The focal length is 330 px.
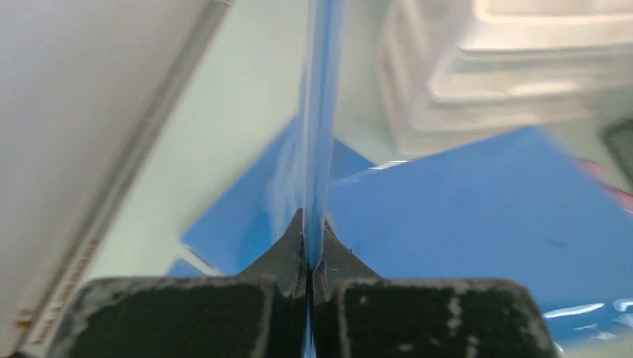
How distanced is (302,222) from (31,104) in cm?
37.2

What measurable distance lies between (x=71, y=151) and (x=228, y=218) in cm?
21.5

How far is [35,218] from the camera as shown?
1.241 ft

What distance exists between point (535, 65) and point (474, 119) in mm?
92

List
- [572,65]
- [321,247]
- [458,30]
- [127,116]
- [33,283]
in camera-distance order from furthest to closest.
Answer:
1. [127,116]
2. [33,283]
3. [572,65]
4. [458,30]
5. [321,247]

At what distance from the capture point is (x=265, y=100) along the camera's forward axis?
0.480 m

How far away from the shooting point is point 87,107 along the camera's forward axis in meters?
0.410

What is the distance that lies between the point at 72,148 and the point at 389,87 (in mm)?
423

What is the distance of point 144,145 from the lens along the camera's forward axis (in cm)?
46.4

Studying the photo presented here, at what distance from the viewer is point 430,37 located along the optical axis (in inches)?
12.51

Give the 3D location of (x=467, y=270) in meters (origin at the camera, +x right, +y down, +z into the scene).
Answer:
(0.106, 0.064, 0.229)

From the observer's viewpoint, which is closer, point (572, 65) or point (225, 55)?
point (572, 65)

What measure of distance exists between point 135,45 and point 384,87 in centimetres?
36.3

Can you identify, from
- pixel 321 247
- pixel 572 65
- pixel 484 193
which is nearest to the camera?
pixel 321 247

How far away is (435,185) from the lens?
24.5 cm

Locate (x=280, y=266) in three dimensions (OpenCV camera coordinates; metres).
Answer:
(-0.009, 0.023, 0.085)

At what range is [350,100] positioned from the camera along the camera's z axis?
486 mm

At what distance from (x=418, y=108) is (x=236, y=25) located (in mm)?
346

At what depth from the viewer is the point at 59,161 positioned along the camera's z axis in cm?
39.0

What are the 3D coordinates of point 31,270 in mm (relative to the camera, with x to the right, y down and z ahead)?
(-346, 112, 394)

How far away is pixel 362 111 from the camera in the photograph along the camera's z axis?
1.572 ft

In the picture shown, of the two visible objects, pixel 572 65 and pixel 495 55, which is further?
pixel 572 65

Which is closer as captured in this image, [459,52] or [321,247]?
[321,247]
